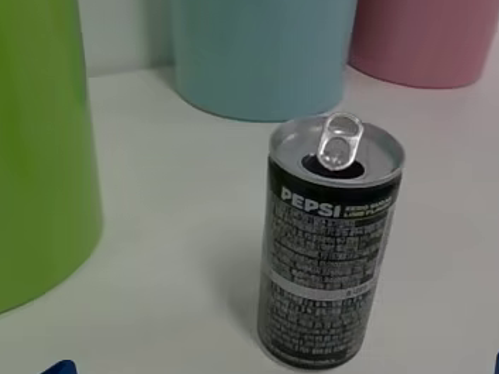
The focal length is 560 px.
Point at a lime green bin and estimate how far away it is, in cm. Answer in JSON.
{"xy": [26, 189], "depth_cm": 24.0}
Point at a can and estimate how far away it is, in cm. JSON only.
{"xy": [330, 205], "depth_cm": 19.8}
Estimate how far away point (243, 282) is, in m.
0.292
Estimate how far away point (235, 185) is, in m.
0.369
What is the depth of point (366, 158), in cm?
21.4
